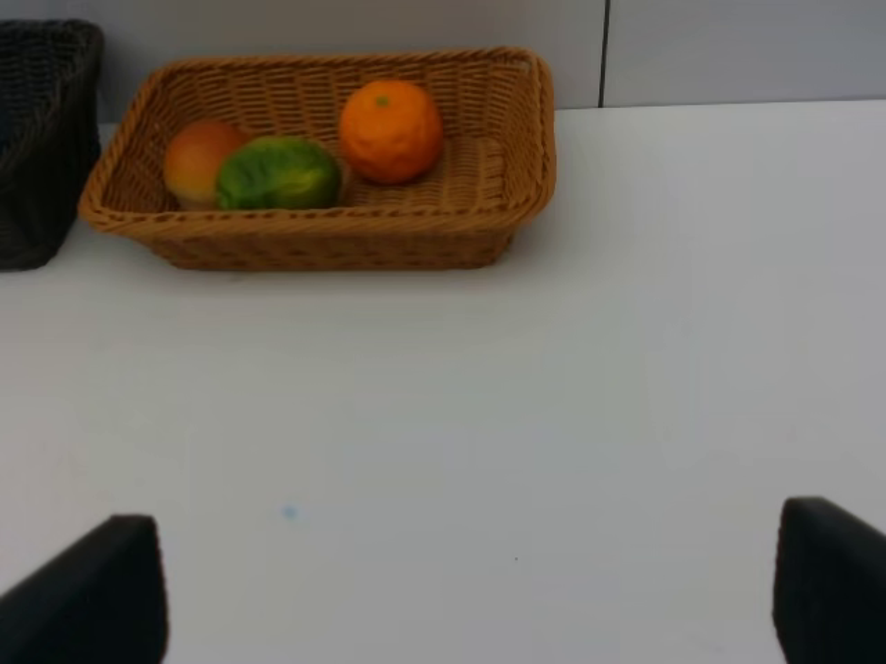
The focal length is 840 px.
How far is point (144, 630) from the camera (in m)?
0.107
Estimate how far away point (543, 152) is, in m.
0.524
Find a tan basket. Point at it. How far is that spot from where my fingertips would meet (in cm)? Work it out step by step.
Where the fingertips would meet: at (463, 543), depth ~ 12.0 cm
Tan basket: at (332, 228), depth ~ 49.4 cm
Ahead = object depth - fingertip depth = 49.4 - 12.0 = 37.4 cm
Right of the fingertips ~ -6.9 cm
Down from the fingertips ~ -9.1 cm
Total distance = sqrt(ahead**2 + right**2 + down**2) = sqrt(37.4**2 + (-6.9)**2 + (-9.1)**2) = 39.1 cm
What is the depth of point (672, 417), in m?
0.462
